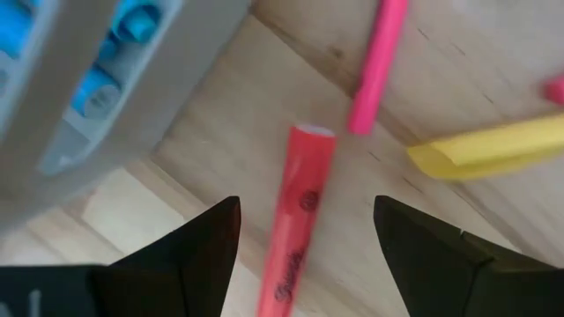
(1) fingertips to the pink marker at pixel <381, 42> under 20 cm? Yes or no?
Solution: Yes
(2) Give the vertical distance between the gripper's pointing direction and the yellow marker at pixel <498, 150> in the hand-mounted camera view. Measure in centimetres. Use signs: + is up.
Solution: 2.5
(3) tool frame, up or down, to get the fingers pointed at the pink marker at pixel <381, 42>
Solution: up
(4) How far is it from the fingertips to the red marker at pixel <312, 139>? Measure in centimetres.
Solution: 2.8
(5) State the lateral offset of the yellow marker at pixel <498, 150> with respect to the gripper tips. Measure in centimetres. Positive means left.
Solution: -6.5
